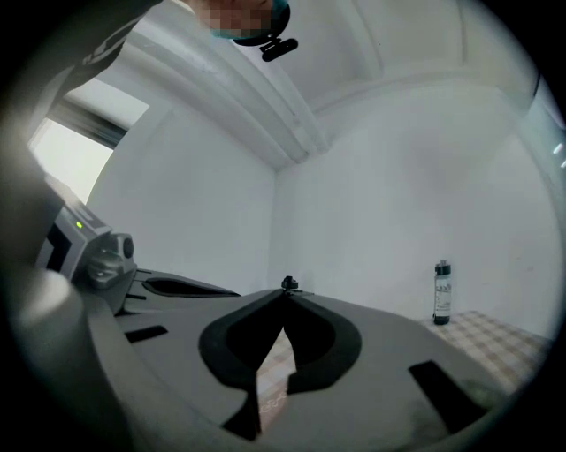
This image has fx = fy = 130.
How far is the point at (263, 249) located from the point at (265, 194) (cm)? Answer: 44.8
Let me know the depth of the point at (198, 137). Give it in cm. Answer: 66.9
Compared with the point at (368, 274), is the point at (263, 249) farther from the camera? Reply YES or NO. Answer: YES
Could you estimate how far the point at (335, 158) is from the camera (cm)? Answer: 87.4
From the camera, how far is the point at (265, 194) (cm)? Answer: 108.2
Checking: how far is the point at (279, 276) from the point at (368, 274) (cm)? Answer: 56.3
